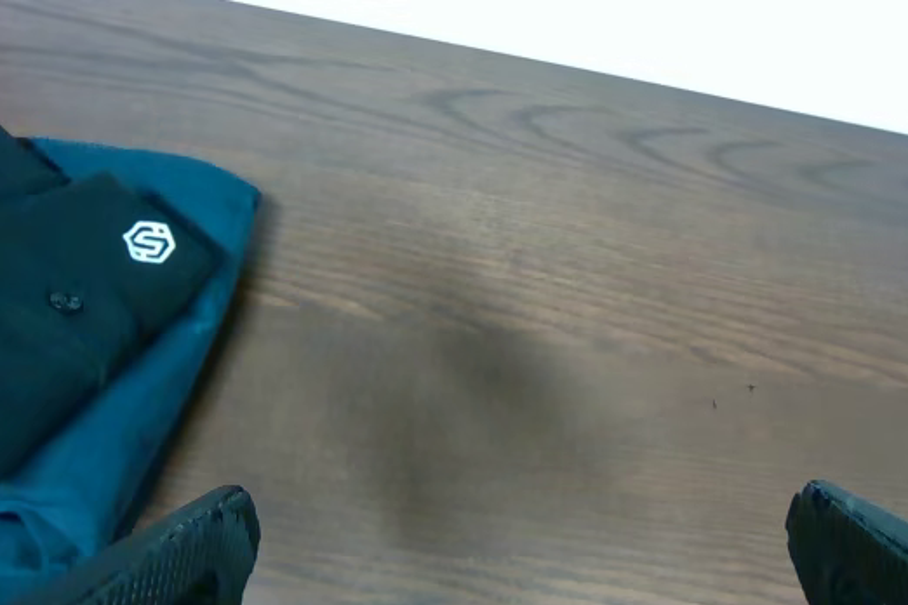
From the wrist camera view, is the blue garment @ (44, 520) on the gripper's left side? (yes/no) yes
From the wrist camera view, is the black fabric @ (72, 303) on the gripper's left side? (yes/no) yes
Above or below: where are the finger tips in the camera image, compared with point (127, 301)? The finger tips appear below point (127, 301) in the camera image.
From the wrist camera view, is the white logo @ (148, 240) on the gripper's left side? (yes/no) yes
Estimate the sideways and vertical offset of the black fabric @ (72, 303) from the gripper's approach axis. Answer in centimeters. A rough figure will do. It's 21 cm left and 4 cm down.
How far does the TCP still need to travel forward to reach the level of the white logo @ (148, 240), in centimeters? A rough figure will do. The white logo @ (148, 240): 21 cm.
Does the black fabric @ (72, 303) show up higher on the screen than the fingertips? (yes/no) Yes.
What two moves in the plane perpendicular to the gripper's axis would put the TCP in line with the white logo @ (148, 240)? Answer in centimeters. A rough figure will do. Go 20 cm left and 2 cm down.
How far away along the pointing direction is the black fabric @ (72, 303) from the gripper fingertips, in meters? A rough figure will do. 0.16 m ahead.
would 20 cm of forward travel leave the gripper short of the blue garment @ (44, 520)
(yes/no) no
